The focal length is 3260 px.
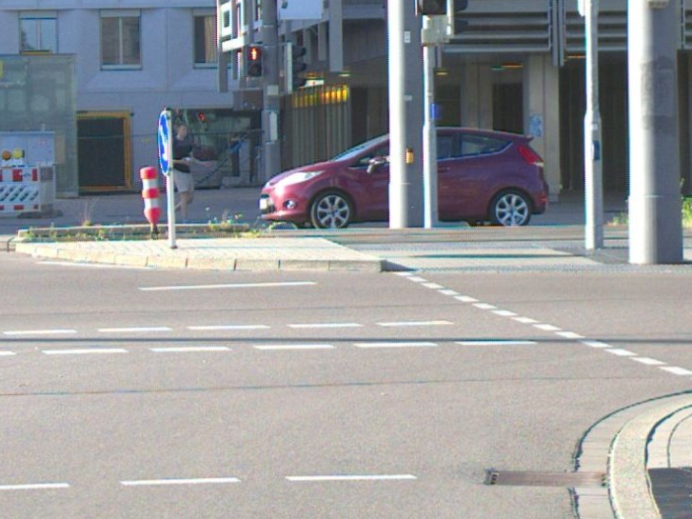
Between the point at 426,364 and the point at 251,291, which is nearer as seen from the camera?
the point at 426,364

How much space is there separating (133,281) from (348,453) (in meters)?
13.2

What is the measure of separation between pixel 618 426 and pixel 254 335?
21.0ft

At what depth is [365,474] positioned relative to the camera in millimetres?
13817

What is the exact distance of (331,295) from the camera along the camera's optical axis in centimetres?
2582

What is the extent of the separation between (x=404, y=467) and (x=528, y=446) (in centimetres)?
98

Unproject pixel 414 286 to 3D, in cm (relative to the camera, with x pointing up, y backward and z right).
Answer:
(-21, -2679, 56)

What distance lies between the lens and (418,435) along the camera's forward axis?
50.4 feet

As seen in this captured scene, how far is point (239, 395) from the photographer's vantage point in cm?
1778

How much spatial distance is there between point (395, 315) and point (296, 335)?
204cm

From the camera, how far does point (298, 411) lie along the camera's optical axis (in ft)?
54.8

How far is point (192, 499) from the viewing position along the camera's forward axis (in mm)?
12963

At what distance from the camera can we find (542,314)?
24071 millimetres

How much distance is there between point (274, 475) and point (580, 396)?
13.9ft

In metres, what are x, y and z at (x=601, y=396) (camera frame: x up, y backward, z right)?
(-0.73, -17.67, 1.38)

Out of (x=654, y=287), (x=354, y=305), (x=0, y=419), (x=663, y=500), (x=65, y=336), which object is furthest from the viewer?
(x=654, y=287)

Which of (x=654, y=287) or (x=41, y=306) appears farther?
(x=654, y=287)

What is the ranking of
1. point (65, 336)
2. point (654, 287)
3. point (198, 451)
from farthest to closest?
1. point (654, 287)
2. point (65, 336)
3. point (198, 451)

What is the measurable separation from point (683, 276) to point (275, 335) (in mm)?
6478

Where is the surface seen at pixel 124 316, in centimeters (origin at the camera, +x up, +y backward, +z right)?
(-42, -2402, -164)

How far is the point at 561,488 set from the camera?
44.3ft

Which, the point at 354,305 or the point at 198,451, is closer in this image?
the point at 198,451

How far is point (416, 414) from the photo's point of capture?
53.7 ft
